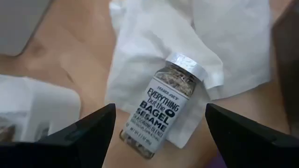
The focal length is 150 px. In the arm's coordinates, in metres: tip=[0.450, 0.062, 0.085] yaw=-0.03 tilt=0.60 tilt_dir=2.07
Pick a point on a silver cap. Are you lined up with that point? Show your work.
Silver cap: pixel (184, 65)
Going straight down, the gripper lands at: (172, 109)
Offset right in the image ≈ 0.012 m
Offset up in the image ≈ 0.040 m
Image right, in the arm's axes = (cos(yaw), sin(yaw)) = (cos(-0.03), sin(-0.03)) = (1.000, -0.030)
Image up, in the arm's axes = (-sin(yaw), cos(yaw)) = (0.030, 1.000)
Move = offset right × image right + offset up × image up = 0.012 × (1.000, -0.030) + 0.040 × (0.030, 1.000) = (0.013, 0.040) m
Goal = tip + move = (0.450, 0.062) + (0.013, 0.040) = (0.463, 0.102) m
Length of the move = √(0.013² + 0.040²) = 0.042 m
Lined up (within 0.02 m)? 0.042 ≥ 0.02, so no
